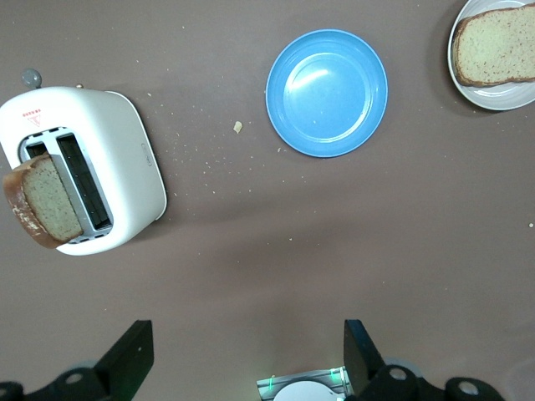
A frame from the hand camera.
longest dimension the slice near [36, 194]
Approximately 4.0 inches.
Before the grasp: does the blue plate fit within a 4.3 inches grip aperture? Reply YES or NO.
NO
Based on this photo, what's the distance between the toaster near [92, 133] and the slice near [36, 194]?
Roughly 3.8 inches.
